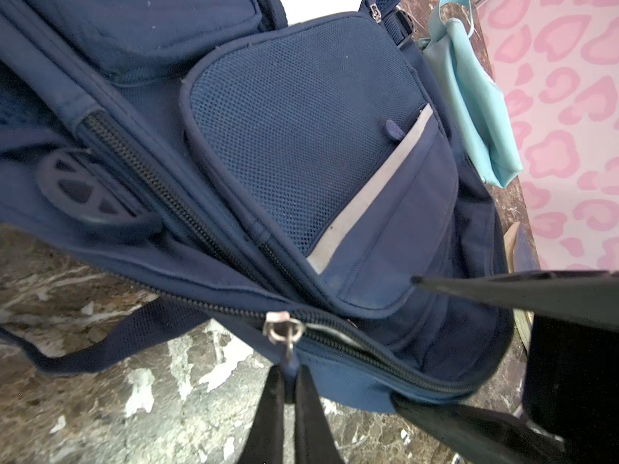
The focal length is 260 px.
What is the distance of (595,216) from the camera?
54.6 cm

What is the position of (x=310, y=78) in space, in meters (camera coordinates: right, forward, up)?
(0.000, 0.160, 0.088)

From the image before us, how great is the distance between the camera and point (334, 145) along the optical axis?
159 millimetres

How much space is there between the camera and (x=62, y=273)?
12.9 centimetres

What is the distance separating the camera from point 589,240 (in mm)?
555

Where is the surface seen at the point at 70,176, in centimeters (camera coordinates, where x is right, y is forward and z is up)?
(-7.6, 7.6, 1.7)

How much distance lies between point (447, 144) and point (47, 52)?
252mm

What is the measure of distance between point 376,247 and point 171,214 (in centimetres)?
10.1

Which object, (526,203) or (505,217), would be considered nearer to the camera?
(505,217)

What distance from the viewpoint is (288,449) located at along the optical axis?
0.541 ft

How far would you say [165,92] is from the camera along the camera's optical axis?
0.112m

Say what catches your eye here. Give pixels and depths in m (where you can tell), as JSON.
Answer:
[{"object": "bag", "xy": [287, 140], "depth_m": 0.135}, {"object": "slider", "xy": [281, 326]}]

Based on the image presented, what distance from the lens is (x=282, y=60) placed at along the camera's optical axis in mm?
147

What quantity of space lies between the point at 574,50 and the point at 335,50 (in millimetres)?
636

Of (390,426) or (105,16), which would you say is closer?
(105,16)

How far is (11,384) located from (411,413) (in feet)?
0.611

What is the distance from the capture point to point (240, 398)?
17.4 centimetres

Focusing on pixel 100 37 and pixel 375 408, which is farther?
pixel 375 408
